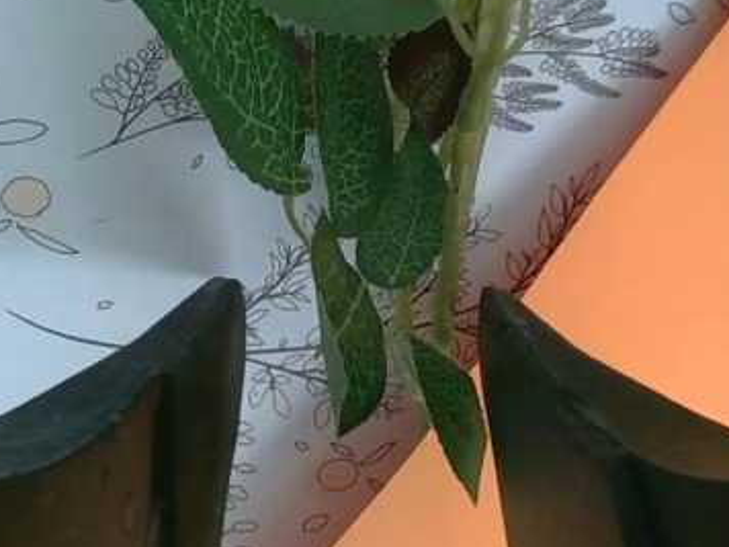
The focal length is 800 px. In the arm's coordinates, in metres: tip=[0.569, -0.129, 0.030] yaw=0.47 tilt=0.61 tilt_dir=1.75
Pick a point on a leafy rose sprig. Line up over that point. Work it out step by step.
Leafy rose sprig: at (453, 115)
Spot straight below the gripper: (359, 299)
Gap right in the image ~ 0.015 m
Gap up in the image ~ 0.036 m
Image right, in the arm's axes = (cos(yaw), sin(yaw)) = (cos(0.47), sin(0.47)) = (0.892, 0.453)
Image up, in the arm's axes = (-sin(yaw), cos(yaw)) = (-0.453, 0.892)
Move = gap right * image right + gap up * image up = 0.015 * (0.892, 0.453) + 0.036 * (-0.453, 0.892) = (-0.003, 0.039) m
Goal = tip + move = (0.569, -0.129) + (-0.003, 0.039) = (0.566, -0.090) m
Length of the move = sqrt((-0.003)**2 + 0.039**2) = 0.039 m
Lined up before moving (within 0.02 m)? 0.039 >= 0.02, so no
